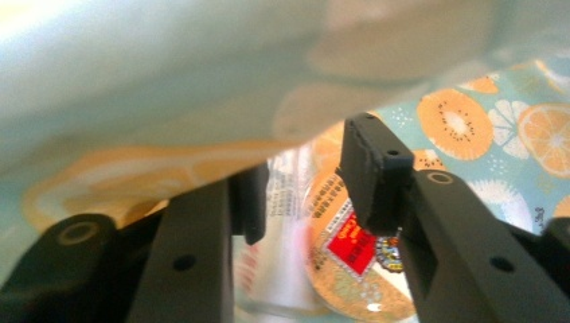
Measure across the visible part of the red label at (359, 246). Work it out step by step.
Physical size ≈ 1.7 cm
Edge pixels: (339, 231), (373, 256)
Apparent size = √((373 - 339)² + (256 - 231)²) = 42 px
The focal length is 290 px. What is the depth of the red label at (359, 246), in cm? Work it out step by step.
Depth = focal length · physical size / apparent size = 290 · 1.7 / 42 = 11.7 cm
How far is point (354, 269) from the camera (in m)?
0.120
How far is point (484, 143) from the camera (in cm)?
17.5
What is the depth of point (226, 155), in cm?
7.2
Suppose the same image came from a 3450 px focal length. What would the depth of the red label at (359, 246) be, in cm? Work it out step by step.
Depth = focal length · physical size / apparent size = 3450 · 1.7 / 42 = 139.6 cm
